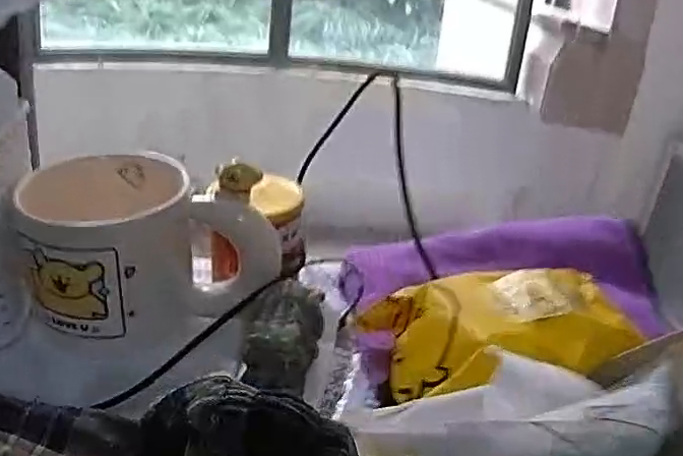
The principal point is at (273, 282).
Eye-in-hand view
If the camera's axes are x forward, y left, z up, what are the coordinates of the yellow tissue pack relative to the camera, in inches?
(10.0, -3.1, -0.5)
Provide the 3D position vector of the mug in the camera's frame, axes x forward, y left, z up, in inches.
(11.4, 3.1, 1.3)
